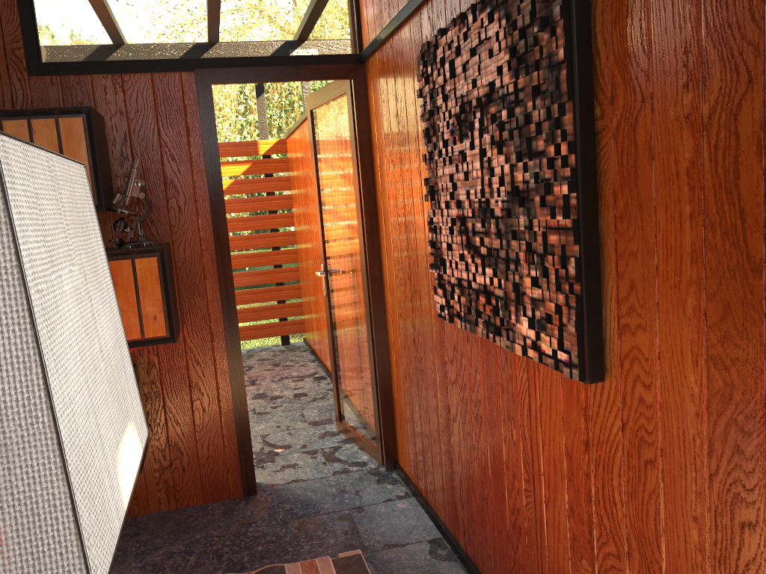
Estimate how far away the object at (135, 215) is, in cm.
263.4
